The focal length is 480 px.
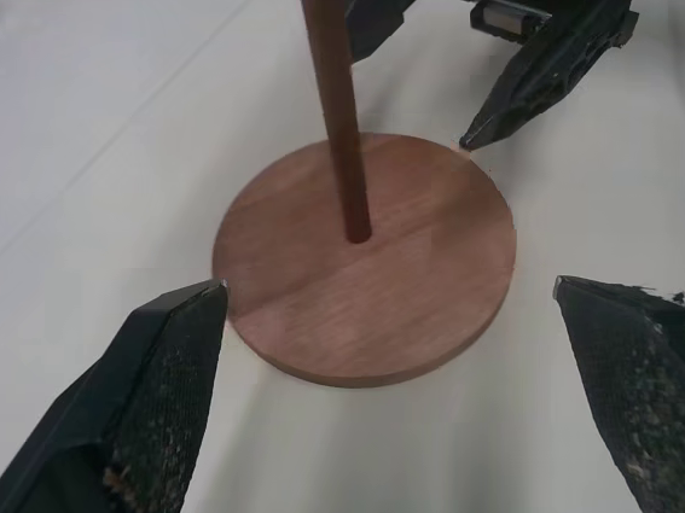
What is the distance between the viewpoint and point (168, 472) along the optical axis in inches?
2.79

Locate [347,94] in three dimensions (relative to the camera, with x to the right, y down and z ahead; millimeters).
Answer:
(2, -54, 158)

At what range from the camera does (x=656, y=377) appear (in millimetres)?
67

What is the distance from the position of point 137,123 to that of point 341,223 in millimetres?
179

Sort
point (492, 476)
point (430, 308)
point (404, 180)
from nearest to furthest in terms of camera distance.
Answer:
point (492, 476) → point (430, 308) → point (404, 180)

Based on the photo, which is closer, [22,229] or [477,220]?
[477,220]

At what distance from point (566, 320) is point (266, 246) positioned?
158mm

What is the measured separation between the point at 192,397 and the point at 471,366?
0.136 m

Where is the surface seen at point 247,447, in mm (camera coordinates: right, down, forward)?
(-37, 75, 187)

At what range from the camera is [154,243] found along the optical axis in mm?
254

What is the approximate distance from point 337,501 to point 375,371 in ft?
0.159

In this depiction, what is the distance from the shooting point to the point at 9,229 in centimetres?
28.0

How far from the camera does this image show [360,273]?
8.42 inches

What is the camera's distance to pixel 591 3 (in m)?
0.158

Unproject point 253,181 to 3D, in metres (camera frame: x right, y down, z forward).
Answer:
(-0.048, -0.040, 0.256)

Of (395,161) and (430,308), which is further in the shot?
(395,161)

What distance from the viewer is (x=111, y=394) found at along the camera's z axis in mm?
62

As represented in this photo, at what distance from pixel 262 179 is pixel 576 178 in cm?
16.1

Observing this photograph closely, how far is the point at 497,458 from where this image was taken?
171 millimetres

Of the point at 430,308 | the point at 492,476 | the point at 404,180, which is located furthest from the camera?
the point at 404,180

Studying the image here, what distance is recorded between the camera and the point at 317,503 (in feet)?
0.562

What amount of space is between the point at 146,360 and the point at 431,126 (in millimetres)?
236

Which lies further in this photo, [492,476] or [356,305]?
[356,305]
